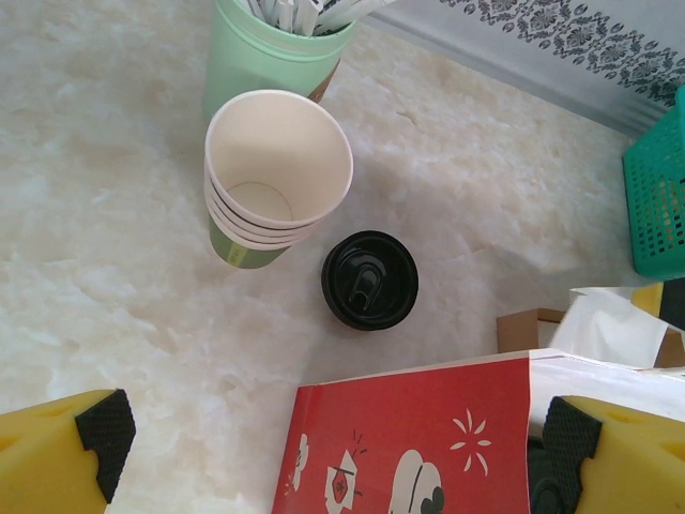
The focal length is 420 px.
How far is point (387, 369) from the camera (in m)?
0.40
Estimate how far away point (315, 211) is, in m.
0.30
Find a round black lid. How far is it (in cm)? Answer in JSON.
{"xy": [369, 275], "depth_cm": 39.6}
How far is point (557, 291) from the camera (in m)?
0.50
